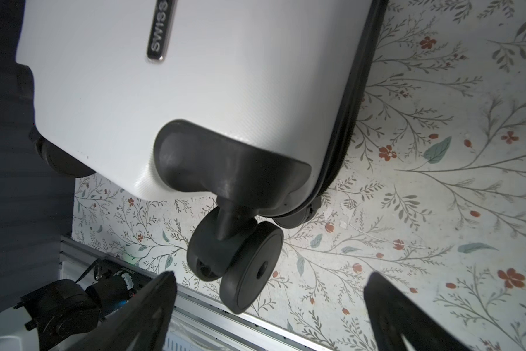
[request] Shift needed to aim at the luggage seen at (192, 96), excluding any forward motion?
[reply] 38 millimeters left and 74 millimeters up
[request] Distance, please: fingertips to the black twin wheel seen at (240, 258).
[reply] approx. 23 millimeters
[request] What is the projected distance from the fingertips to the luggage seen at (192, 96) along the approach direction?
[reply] approx. 44 millimeters
